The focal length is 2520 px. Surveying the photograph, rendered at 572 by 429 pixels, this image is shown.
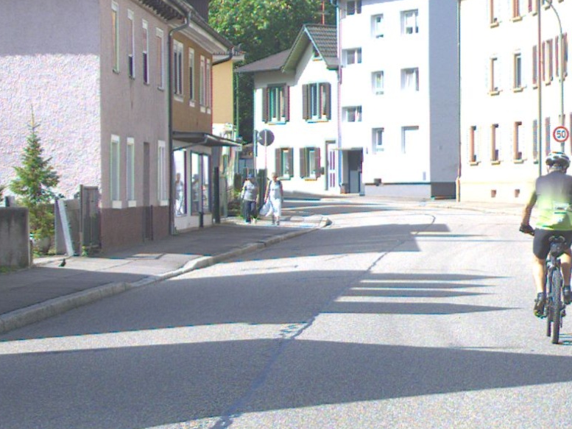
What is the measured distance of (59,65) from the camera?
4905 centimetres

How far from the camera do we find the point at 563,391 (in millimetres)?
17983

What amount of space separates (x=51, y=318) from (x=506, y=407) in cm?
1332

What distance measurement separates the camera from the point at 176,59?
191 feet

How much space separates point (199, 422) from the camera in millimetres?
15600

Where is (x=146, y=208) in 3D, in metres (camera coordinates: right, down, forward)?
(-2.86, -0.12, 52.08)

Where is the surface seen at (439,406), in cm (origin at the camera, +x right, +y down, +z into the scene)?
(102, 127, 1672)

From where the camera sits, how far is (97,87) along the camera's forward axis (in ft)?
161

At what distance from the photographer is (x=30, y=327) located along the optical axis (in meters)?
28.0

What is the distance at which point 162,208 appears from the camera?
180 feet

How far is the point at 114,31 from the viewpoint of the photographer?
48980mm

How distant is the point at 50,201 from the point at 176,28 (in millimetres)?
12013

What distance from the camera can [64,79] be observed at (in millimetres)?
49060

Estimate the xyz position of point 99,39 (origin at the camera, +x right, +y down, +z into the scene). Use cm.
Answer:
(-361, -336, 4899)
